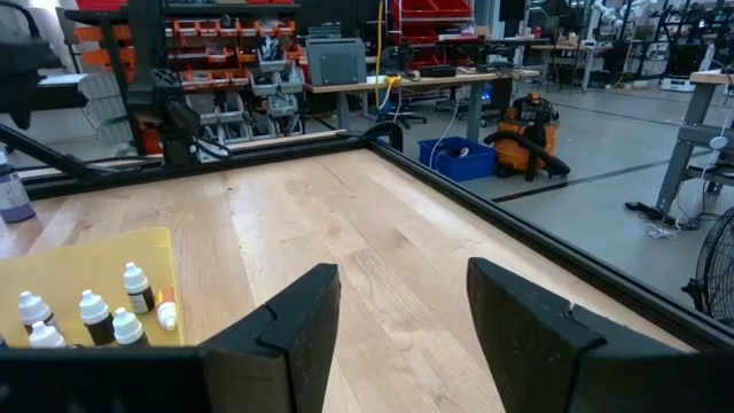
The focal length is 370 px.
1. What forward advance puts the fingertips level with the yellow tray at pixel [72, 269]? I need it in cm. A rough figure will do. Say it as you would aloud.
Eighteen centimetres
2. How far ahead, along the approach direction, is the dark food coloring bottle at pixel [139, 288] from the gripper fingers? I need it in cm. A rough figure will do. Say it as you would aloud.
Seventeen centimetres
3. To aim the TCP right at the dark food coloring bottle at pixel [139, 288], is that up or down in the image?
Down
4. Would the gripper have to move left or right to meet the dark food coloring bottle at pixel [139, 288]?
Left
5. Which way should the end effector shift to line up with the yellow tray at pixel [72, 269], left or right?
Left
